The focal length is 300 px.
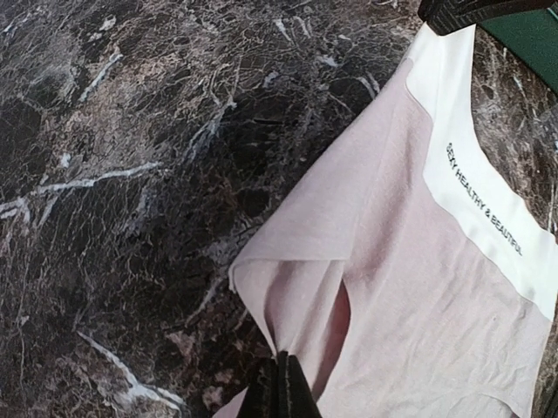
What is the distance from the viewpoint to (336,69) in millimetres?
188

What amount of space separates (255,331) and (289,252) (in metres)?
0.053

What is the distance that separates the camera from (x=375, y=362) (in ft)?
0.500

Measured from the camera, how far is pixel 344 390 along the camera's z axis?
0.147 m

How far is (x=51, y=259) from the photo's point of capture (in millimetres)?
137

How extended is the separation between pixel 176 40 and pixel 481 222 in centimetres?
25.3

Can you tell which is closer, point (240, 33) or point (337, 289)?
point (337, 289)

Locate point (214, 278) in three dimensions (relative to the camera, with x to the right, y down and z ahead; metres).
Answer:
(-0.030, 0.035, 0.152)

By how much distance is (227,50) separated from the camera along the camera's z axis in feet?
0.581

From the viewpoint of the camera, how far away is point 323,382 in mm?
145

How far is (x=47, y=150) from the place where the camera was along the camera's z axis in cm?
14.7

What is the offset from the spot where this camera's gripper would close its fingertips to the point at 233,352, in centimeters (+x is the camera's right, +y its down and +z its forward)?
(-2.3, 2.1, 5.4)

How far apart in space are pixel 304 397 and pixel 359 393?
112 mm

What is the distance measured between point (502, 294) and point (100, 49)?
1.133 ft

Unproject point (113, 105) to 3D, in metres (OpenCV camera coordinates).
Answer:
(-0.097, -0.064, 0.159)

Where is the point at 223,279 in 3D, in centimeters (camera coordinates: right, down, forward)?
(-2.5, 3.6, 15.2)

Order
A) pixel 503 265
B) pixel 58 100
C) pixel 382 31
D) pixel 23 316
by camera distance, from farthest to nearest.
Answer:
pixel 382 31 → pixel 503 265 → pixel 58 100 → pixel 23 316

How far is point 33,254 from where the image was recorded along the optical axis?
5.32 inches

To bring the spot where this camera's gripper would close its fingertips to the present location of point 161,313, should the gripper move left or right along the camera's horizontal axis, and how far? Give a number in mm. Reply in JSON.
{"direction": "left", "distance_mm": 60}

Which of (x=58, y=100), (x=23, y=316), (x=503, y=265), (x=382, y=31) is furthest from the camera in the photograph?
(x=382, y=31)

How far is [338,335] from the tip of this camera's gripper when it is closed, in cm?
6.7

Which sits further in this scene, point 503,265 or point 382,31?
point 382,31

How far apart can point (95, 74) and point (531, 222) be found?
0.365 metres

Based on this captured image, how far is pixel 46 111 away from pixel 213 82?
0.114 metres

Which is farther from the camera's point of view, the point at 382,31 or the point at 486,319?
the point at 382,31

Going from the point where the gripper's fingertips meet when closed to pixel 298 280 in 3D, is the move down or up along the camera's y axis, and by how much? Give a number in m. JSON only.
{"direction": "up", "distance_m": 0.022}

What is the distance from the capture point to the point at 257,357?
14.8cm
